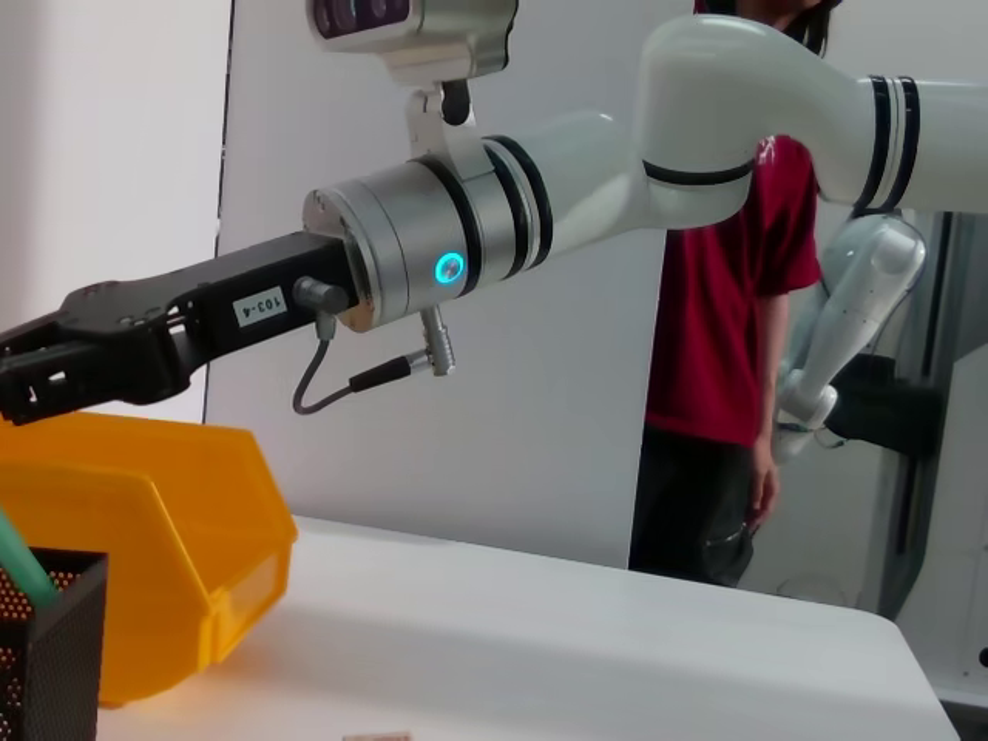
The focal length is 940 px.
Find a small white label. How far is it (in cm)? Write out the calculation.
Position in the image: (261, 304)
Opposite edges: (236, 315), (283, 298)
Span in the image = sqrt((283 - 236)**2 + (315 - 298)**2) = 50 px
True span ~ 1.9 cm
Depth = focal length * true span / span in the image = 940 * 1.9 / 50 = 35.7 cm
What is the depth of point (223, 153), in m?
0.861
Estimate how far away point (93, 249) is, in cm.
69.9
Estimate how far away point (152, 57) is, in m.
0.741
